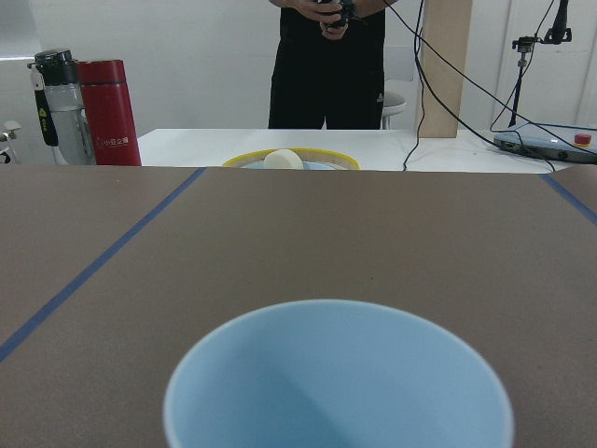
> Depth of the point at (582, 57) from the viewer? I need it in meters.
about 2.14 m
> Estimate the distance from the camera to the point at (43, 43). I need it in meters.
about 2.37 m
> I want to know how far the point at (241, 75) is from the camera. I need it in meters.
about 2.34 m
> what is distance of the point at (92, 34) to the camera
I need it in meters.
about 2.32 m
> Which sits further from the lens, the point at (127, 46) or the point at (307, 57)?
the point at (127, 46)
